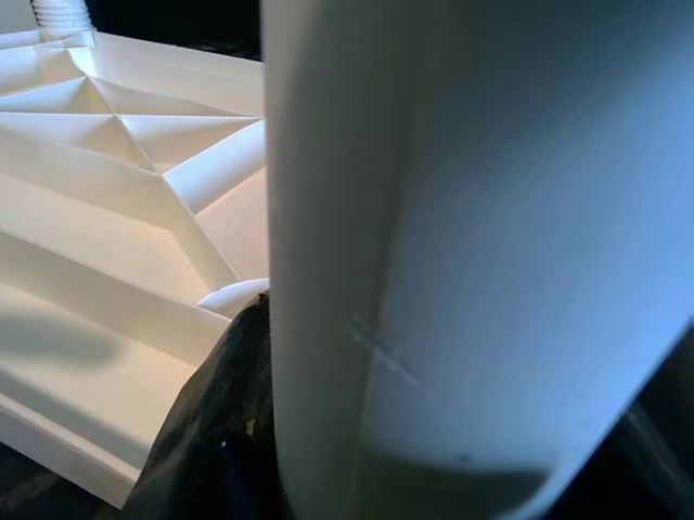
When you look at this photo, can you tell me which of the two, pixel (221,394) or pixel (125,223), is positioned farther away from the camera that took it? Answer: pixel (125,223)
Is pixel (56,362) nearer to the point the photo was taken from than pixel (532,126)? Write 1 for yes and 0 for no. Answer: 0
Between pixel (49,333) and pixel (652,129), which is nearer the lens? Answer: pixel (652,129)
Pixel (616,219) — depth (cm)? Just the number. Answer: 4.9
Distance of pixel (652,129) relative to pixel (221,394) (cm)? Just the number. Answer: 6.1
